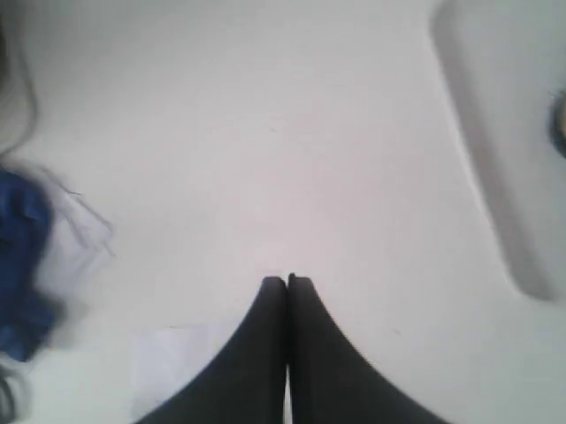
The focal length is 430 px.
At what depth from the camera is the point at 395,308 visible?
338 mm

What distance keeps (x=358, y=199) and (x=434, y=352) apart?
0.13 metres

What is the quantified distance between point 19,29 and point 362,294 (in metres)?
0.47

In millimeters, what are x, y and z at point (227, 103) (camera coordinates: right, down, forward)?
(-50, -83, 406)

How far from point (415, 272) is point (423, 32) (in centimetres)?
19.6

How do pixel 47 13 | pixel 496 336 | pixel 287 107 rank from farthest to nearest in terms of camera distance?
1. pixel 47 13
2. pixel 287 107
3. pixel 496 336

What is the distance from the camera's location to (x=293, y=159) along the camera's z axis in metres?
0.38

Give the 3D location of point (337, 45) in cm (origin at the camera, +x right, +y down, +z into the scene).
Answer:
(4.9, -12.8, 38.1)

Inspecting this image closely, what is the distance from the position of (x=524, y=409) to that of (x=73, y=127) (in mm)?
466

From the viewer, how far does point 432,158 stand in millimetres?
345

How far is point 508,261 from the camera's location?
0.32 meters

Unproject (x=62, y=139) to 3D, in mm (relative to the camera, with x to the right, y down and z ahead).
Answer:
(-227, -55, 455)

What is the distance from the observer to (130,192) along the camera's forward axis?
1.384 ft

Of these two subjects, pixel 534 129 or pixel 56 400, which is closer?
pixel 534 129

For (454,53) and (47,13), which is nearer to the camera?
(454,53)

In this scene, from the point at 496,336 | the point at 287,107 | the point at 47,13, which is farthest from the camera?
the point at 47,13

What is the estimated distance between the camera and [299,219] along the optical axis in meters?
0.37

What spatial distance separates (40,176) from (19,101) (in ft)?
0.31

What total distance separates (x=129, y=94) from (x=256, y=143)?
14.8cm

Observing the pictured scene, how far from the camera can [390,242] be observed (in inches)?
13.61

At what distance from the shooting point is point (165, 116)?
423 mm

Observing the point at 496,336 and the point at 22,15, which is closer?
the point at 496,336

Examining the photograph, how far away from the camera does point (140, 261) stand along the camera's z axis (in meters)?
0.41
